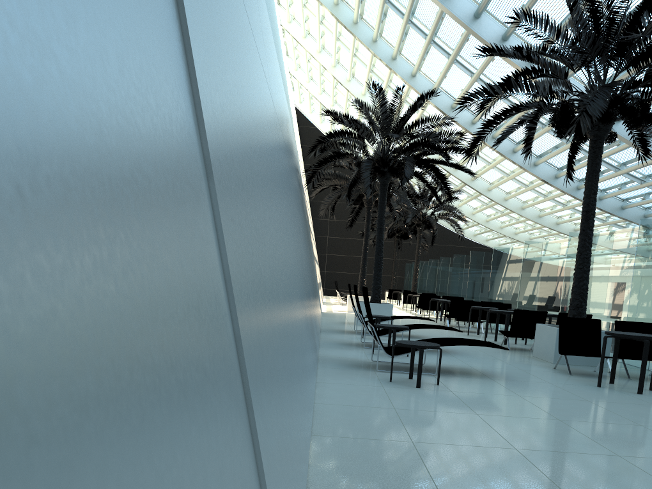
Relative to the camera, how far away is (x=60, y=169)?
734 mm

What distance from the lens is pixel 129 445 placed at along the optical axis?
2.47 feet

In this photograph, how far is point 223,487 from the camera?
1.23 meters

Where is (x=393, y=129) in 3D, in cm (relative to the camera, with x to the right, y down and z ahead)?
(183, -305, 1594)

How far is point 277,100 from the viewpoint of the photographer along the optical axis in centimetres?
829

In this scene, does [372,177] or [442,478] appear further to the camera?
[372,177]

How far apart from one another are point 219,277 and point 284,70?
19036mm

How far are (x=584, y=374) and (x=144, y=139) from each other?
9011 millimetres

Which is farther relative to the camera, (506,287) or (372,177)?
(506,287)

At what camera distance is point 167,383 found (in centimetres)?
98

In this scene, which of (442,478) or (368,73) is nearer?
(442,478)

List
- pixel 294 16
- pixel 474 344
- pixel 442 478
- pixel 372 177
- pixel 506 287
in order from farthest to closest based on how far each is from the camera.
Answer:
pixel 294 16 > pixel 506 287 > pixel 372 177 > pixel 474 344 > pixel 442 478

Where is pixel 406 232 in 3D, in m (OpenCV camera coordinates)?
(5.25, -0.75, 37.28)

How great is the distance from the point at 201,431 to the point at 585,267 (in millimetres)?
10518

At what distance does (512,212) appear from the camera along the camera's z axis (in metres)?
29.7

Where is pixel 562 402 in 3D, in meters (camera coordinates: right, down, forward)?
(2.74, 1.81, 6.24)

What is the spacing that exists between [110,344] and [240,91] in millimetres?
2526

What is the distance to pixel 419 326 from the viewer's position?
10.6 m

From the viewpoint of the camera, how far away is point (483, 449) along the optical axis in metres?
4.13

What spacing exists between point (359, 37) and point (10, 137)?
76.1ft

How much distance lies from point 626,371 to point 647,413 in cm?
298

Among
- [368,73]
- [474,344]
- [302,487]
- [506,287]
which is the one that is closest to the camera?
[302,487]

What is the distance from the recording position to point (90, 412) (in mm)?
661
